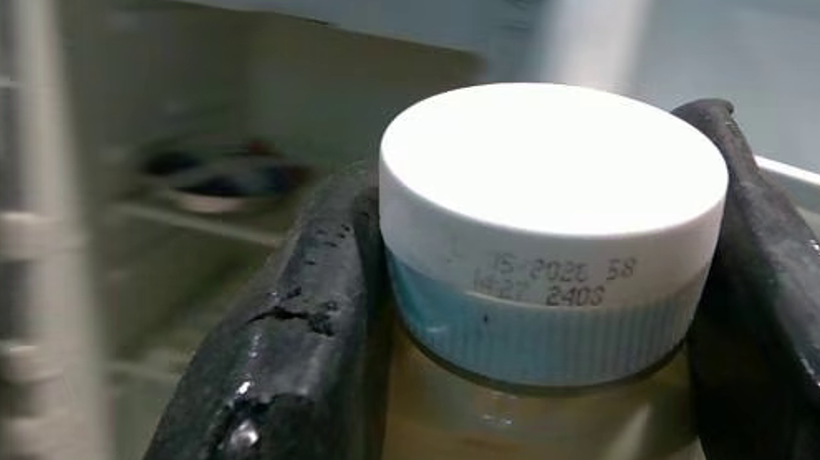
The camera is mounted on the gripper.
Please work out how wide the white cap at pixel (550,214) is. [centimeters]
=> 3.3
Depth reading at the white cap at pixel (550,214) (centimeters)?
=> 6.1
